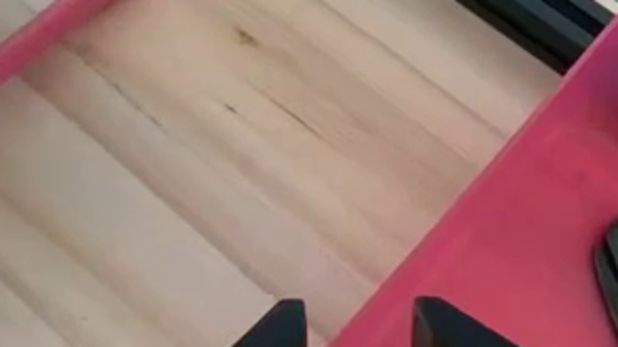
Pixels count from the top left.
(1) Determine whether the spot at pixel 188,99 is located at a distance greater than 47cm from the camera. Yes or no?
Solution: No
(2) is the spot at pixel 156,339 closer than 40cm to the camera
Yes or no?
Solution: Yes
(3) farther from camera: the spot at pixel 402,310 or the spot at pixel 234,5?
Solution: spot at pixel 234,5
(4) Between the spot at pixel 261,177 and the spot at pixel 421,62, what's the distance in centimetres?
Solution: 7.5
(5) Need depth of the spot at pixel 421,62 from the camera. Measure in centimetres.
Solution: 25.6
